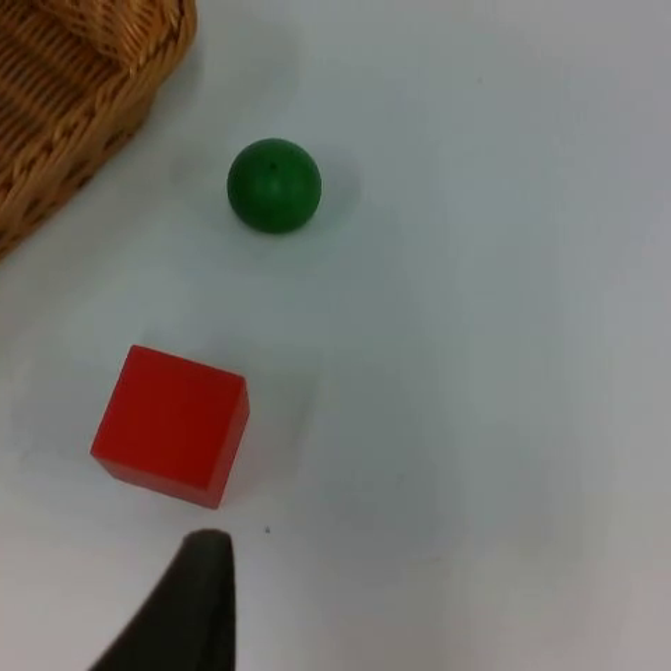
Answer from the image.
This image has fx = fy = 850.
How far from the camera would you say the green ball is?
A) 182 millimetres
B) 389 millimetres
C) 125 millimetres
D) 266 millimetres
B) 389 millimetres
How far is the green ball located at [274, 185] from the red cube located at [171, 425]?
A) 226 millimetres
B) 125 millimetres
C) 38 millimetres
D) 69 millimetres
B) 125 millimetres
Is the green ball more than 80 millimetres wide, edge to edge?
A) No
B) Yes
A) No
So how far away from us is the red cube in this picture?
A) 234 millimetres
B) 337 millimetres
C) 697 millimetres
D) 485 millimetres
B) 337 millimetres
